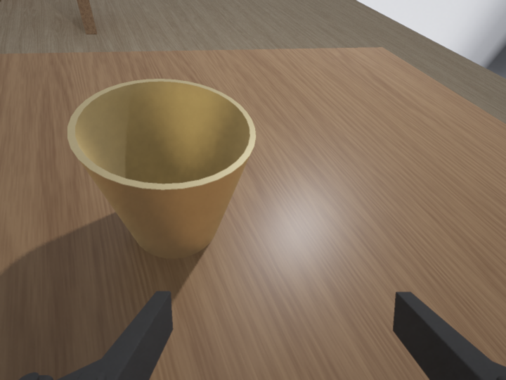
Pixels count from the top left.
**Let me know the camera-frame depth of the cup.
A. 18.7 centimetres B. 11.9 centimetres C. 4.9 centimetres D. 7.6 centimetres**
A

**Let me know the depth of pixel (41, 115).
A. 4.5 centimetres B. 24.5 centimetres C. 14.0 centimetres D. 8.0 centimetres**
B

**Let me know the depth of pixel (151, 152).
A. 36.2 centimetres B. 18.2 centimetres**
B

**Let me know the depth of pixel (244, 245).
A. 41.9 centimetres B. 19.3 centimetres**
B

